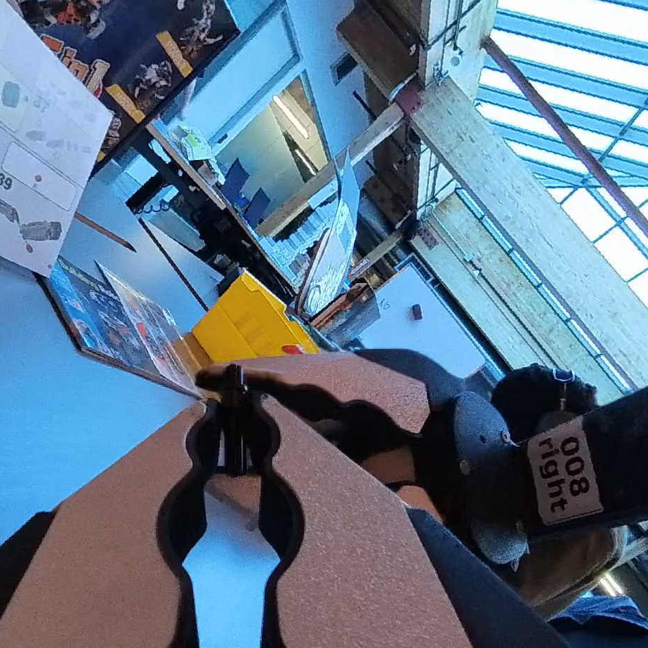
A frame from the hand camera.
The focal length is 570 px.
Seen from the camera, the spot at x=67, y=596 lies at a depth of 6.8 centimetres.
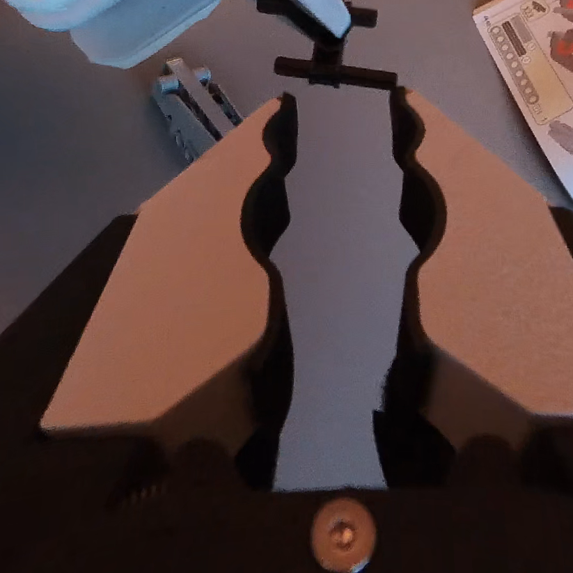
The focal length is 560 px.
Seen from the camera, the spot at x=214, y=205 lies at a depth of 9.7 centimetres.
